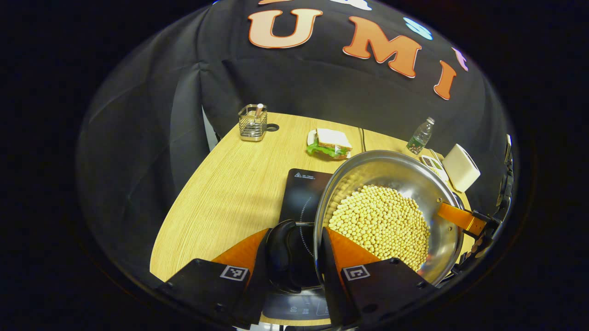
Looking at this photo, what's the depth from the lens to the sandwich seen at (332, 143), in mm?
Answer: approx. 438 mm
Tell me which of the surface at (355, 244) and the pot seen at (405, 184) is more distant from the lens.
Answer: the pot seen at (405, 184)
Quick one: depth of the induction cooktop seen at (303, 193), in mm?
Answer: approx. 274 mm
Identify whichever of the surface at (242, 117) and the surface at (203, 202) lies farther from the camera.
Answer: the surface at (242, 117)
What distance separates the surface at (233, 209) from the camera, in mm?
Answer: approx. 282 mm
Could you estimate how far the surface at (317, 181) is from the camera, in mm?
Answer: approx. 302 mm
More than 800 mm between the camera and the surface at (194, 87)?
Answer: nope
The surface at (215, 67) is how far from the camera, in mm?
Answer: approx. 485 mm
